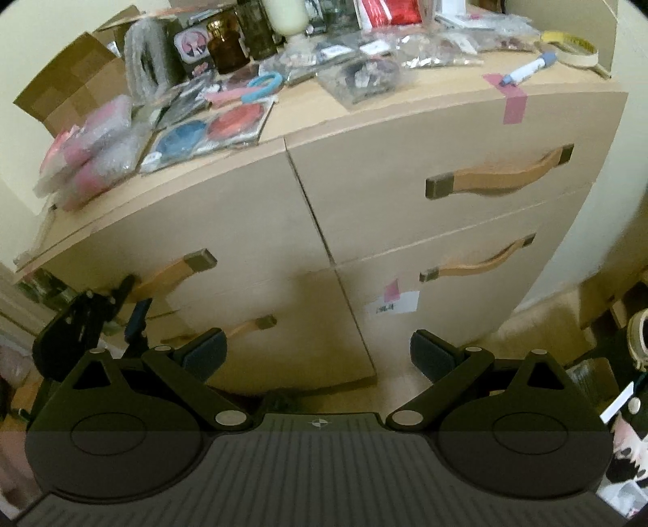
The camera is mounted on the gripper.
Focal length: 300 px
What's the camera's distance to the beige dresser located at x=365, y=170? 22.1 centimetres.
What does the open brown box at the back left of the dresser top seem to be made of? It seems to be made of cardboard.
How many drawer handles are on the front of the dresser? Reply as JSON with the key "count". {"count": 4}
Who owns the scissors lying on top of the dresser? The photo can't tell us who owns the scissors.
